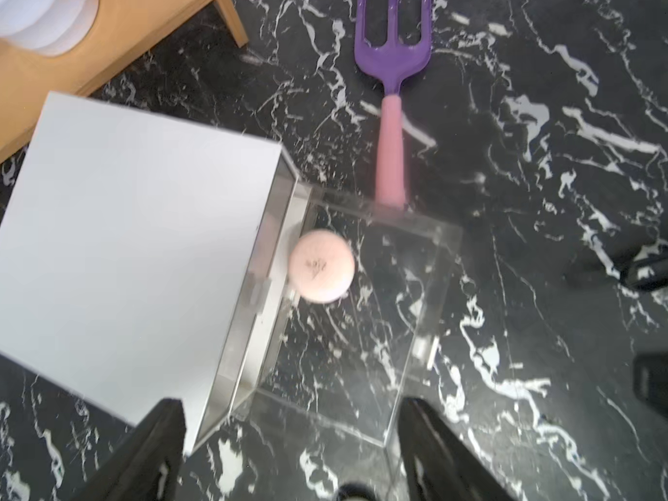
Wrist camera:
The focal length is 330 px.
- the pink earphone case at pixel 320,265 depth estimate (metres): 0.236
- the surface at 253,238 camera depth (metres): 0.167
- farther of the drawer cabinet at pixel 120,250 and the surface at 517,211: surface at 517,211
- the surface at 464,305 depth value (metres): 0.297
